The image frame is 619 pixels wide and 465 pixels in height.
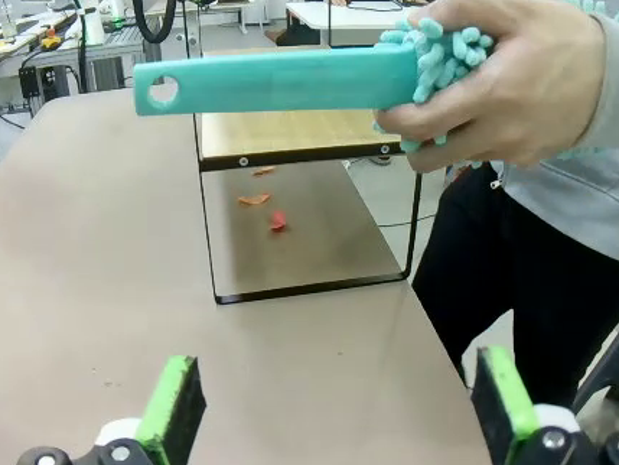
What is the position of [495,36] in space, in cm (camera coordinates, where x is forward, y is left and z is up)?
(23.9, -9.4, 9.8)

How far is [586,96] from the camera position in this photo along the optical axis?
0.239m

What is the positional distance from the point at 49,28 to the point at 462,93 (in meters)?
2.769

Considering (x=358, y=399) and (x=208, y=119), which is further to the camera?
(x=208, y=119)

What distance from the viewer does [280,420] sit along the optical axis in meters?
0.405

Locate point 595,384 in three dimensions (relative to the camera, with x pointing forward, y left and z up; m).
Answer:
(1.087, -0.683, -0.372)

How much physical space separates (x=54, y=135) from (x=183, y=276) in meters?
0.568

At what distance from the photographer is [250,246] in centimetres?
61.5

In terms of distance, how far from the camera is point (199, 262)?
588mm

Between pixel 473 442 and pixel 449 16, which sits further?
pixel 473 442

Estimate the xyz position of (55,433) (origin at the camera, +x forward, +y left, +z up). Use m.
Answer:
(0.384, 0.214, -0.173)

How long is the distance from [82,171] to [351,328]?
542 millimetres

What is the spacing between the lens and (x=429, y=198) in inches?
94.55

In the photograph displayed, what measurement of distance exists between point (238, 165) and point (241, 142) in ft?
0.101

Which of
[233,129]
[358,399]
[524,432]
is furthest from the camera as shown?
[233,129]

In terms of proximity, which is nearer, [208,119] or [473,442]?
[473,442]

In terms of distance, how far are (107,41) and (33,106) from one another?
49.7 cm

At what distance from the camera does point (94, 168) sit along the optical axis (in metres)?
0.801

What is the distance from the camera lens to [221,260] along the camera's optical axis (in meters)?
0.591

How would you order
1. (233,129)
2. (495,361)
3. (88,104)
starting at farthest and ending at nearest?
(88,104) → (233,129) → (495,361)

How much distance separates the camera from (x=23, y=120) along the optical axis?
2.344 m

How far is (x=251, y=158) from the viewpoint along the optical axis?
0.446 m

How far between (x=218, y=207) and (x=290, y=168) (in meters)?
0.149
